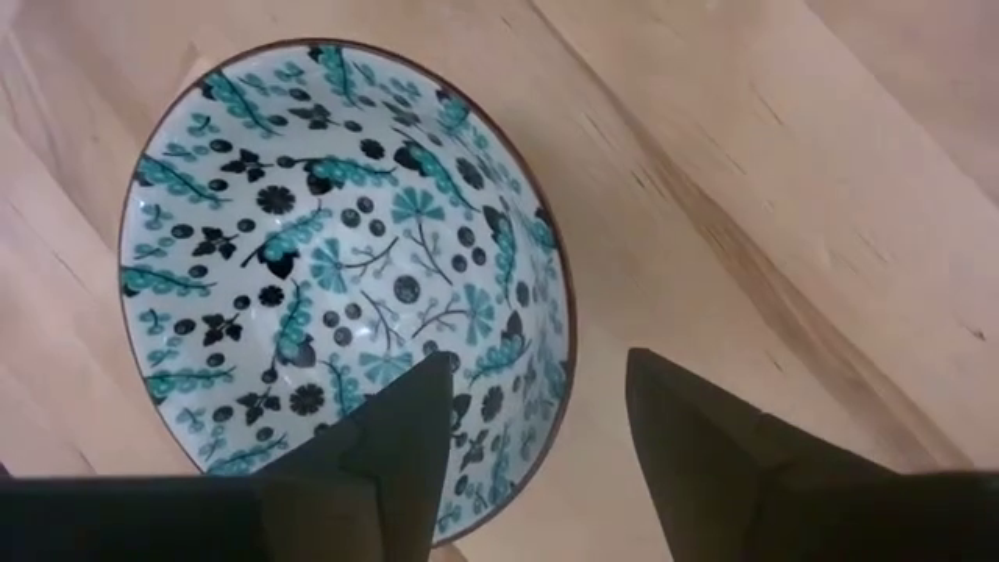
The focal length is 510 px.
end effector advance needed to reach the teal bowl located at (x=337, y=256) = 5.5 centimeters
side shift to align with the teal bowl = left: 6.0 centimeters
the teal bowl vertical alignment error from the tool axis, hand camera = up: 0.8 centimeters
